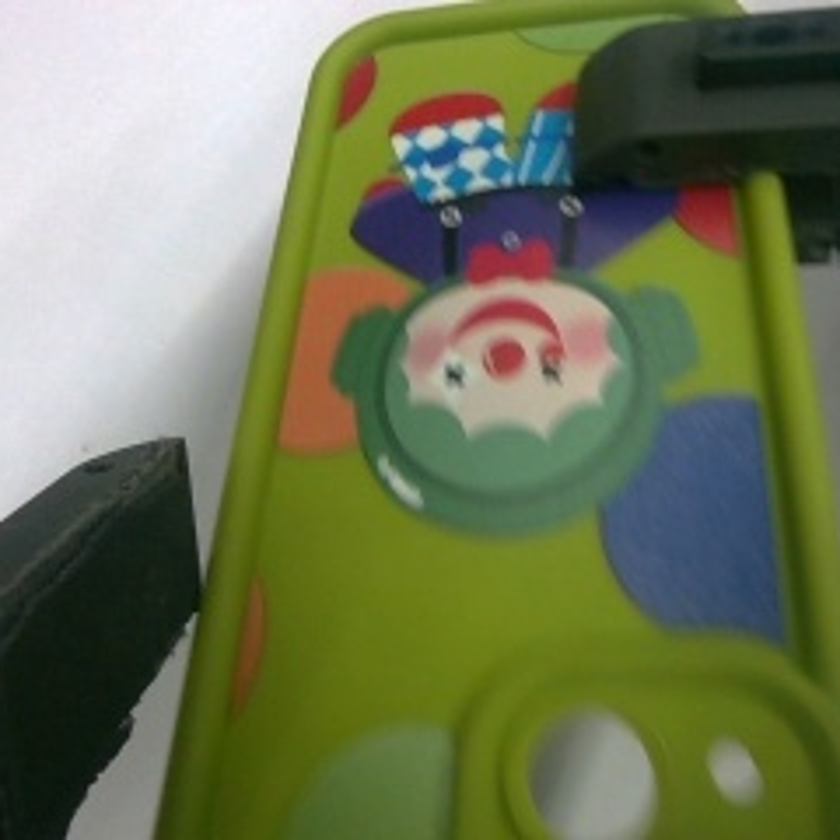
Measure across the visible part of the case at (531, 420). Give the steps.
Physical span ≈ 8.0 cm
Opposite edges: (239, 420), (820, 420)
Apparent span = 820 - 239 = 581 px
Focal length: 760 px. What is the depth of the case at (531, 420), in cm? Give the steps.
Depth = focal length × physical span / apparent span = 760 × 8.0 / 581 = 10.5 cm
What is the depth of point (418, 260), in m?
0.12
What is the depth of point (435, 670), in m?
0.09
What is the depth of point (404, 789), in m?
0.09
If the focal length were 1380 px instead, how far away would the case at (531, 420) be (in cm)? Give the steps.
Depth = focal length × physical span / apparent span = 1380 × 8.0 / 581 = 19.0 cm
